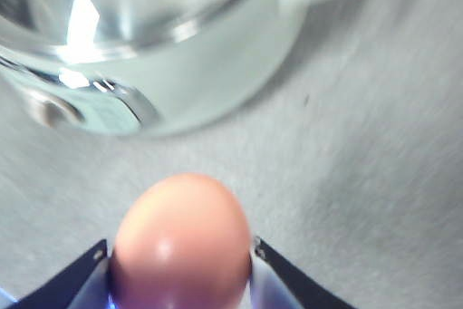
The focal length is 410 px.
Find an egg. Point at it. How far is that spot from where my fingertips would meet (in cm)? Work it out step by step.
Where the fingertips would meet: pixel (179, 249), depth ≈ 13.4 cm
Egg: pixel (179, 258), depth ≈ 11.0 cm
Forward = object depth - fingertip depth = 11.0 - 13.4 = -2.4 cm
Right of the fingertips ≈ 0.0 cm
Down from the fingertips ≈ -0.2 cm
Total distance = sqrt(forward^2 + right^2 + down^2) = sqrt((-2.4)^2 + 0.0^2 + (-0.2)^2) = 2.4 cm
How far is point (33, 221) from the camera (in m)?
0.344
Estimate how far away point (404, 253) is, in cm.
29.1
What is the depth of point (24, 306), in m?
0.087
